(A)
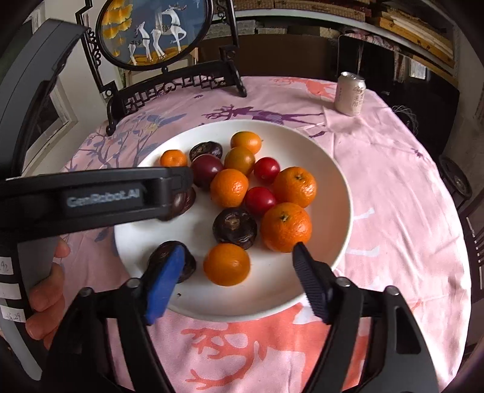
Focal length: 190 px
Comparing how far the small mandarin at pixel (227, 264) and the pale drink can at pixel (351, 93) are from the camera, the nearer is the small mandarin.
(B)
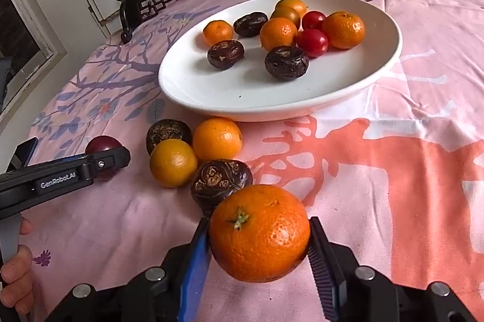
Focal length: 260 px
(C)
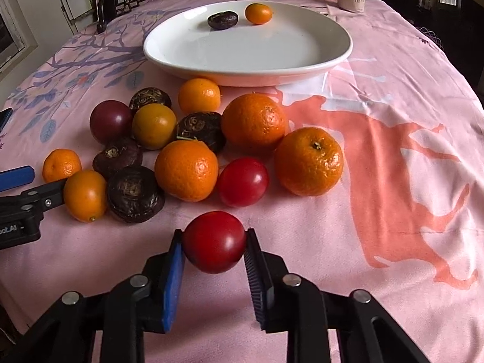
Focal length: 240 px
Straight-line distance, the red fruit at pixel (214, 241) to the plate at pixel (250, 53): 9.2 in.
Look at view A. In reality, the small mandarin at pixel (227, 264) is 1.5 in wide.
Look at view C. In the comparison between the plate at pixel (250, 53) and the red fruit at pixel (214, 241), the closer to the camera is the red fruit.
